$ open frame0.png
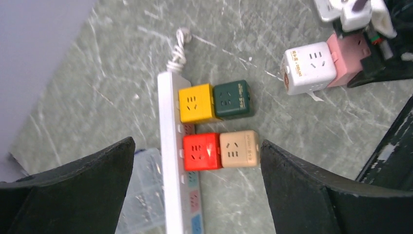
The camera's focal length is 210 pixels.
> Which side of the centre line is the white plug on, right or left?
right
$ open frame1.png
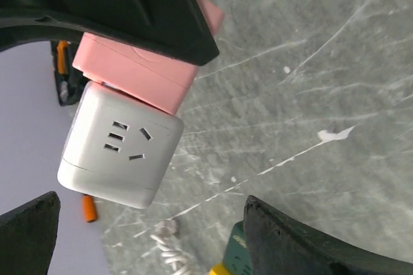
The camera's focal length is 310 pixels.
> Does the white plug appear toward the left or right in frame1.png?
left
